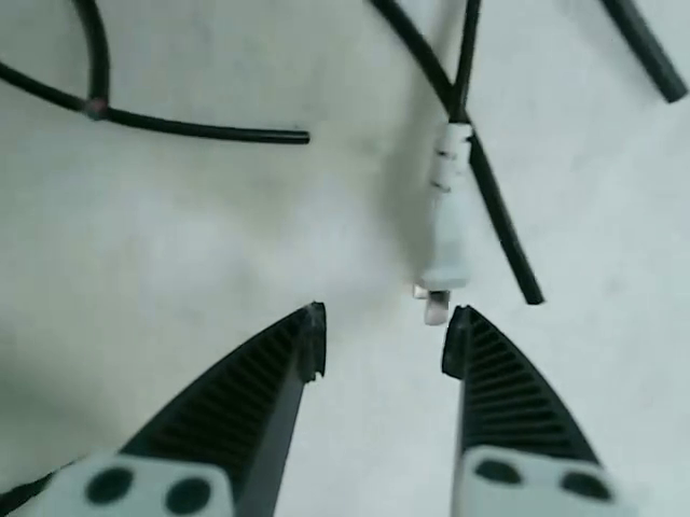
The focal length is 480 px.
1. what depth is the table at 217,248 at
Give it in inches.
approximately 5.7 in
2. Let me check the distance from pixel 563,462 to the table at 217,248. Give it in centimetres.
approximately 10.6 cm
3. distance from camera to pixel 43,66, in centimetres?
approximately 12.3 cm
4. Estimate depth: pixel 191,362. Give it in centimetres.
approximately 16.3 cm
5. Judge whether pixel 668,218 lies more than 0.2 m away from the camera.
no
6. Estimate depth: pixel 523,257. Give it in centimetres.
approximately 14.3 cm
